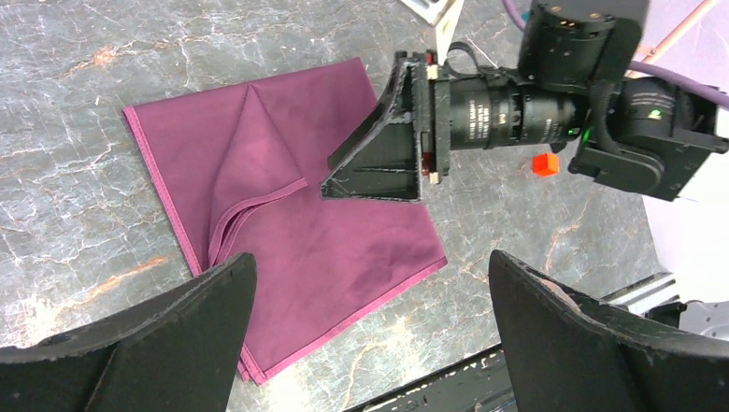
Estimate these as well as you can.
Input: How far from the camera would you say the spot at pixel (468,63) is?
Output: Judging by eye, the spot at pixel (468,63) is 21.8 inches from the camera.
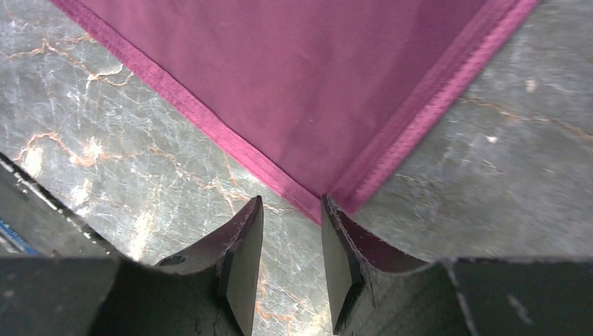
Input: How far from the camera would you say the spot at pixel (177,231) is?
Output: Judging by eye, the spot at pixel (177,231) is 7.9 inches from the camera.
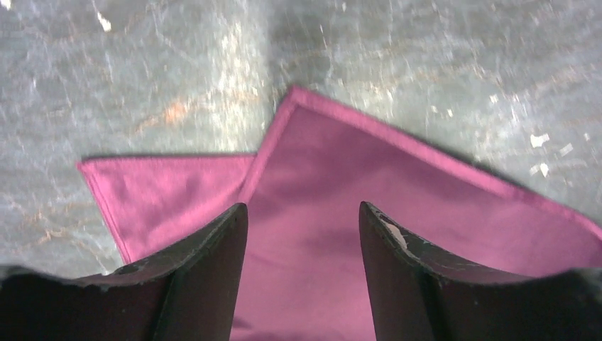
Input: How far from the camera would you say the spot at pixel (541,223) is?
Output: Judging by eye, the spot at pixel (541,223) is 9.1 inches from the camera.
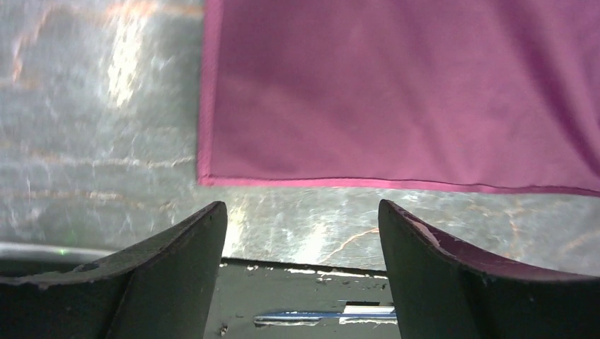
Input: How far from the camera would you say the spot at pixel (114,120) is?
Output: Judging by eye, the spot at pixel (114,120) is 6.5 inches from the camera.
